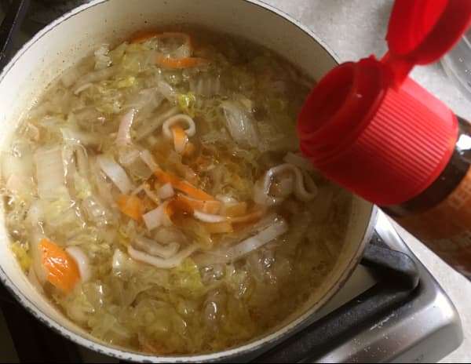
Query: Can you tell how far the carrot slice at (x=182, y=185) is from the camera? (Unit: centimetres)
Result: 55.5 centimetres
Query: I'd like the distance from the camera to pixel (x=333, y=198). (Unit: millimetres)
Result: 557 millimetres
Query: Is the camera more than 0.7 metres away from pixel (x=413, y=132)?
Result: no
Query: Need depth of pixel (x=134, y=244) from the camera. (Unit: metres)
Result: 0.545 metres
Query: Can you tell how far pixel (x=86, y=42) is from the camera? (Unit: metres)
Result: 0.595 metres
